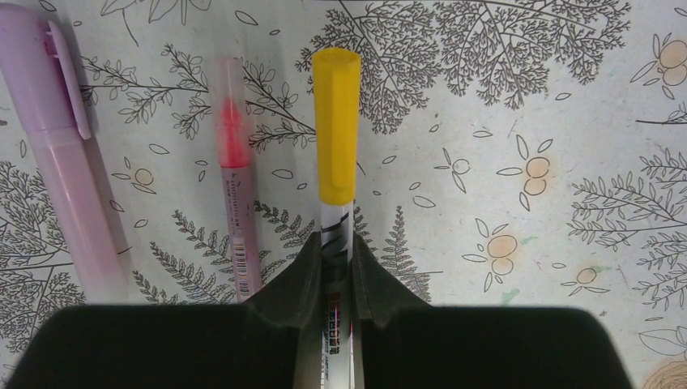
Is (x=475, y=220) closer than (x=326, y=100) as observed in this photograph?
No

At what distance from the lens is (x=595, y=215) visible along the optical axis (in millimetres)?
148

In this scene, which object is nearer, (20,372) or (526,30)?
(20,372)

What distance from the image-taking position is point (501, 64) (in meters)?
0.130

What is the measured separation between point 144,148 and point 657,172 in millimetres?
210

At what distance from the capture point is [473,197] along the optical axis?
146 mm

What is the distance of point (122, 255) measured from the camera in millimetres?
156

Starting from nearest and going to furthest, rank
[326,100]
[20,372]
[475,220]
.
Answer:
1. [20,372]
2. [326,100]
3. [475,220]

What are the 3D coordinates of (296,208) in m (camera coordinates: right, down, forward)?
(-0.021, 0.004, 0.148)

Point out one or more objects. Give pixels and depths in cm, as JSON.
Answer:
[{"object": "lilac pen", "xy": [81, 211], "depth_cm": 13.1}, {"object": "translucent pink pen", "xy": [233, 186], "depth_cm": 13.5}, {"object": "lilac cap", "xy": [52, 77], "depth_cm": 11.8}, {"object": "yellow cap", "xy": [336, 121], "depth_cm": 8.3}, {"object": "white pen", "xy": [336, 235], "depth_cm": 10.4}]

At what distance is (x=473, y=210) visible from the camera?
0.484 ft

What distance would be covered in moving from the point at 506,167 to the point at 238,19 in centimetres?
11.9

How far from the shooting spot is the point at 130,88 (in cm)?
13.4

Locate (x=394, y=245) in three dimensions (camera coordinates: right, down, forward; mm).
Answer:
(21, 21, 153)

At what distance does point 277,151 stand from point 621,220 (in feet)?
0.490

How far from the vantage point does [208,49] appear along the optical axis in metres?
0.130

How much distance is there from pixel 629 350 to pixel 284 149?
190 mm

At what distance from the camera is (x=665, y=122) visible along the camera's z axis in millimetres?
136
